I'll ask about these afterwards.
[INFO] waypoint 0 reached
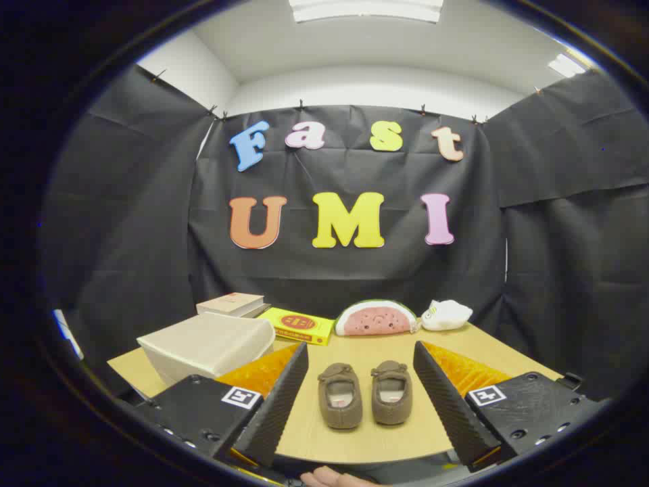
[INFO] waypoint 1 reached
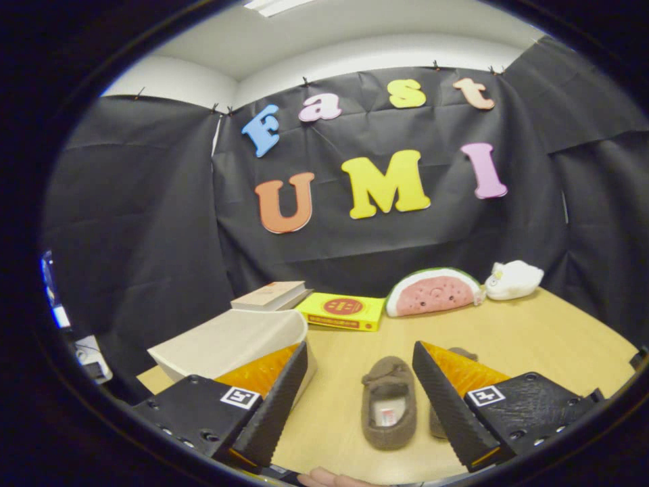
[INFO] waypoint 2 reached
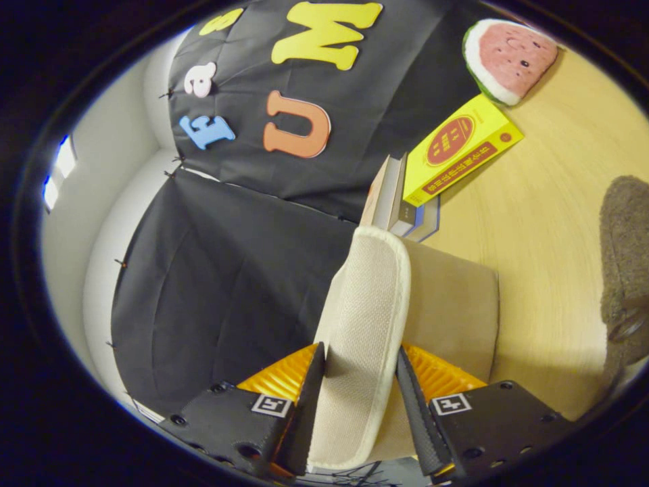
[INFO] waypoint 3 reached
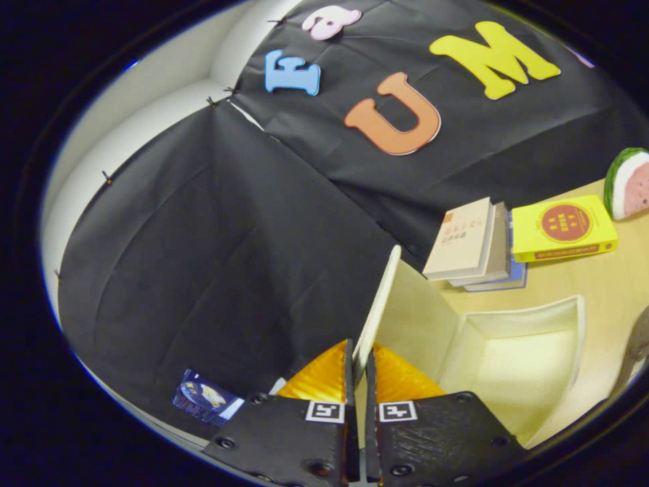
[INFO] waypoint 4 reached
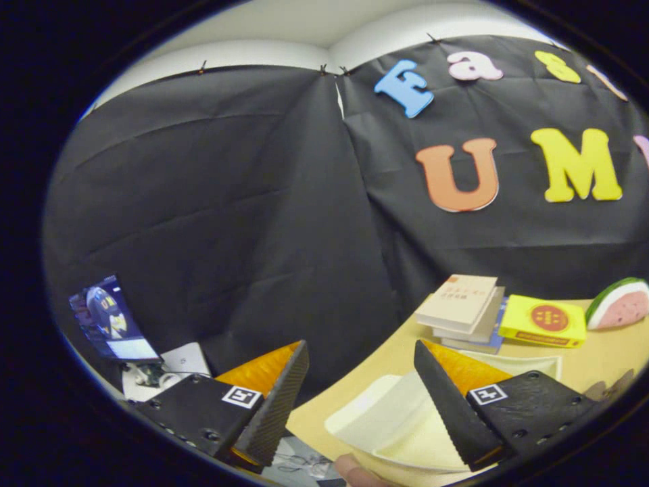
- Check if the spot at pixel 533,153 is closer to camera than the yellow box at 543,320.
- No
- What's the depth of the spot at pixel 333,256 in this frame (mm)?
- 872 millimeters
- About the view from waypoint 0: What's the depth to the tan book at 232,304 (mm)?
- 726 millimeters
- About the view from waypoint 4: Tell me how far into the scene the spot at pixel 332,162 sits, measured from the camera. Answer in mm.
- 892 millimeters
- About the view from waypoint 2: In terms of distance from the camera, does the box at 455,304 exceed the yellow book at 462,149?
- No
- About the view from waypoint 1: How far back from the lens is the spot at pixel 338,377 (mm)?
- 342 millimeters
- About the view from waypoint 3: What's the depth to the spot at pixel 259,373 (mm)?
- 704 millimeters
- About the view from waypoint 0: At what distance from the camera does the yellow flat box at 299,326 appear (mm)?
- 684 millimeters
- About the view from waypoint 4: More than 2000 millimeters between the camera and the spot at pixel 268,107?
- No
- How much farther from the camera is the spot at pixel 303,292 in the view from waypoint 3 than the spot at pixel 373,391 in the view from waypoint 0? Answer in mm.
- 518 millimeters
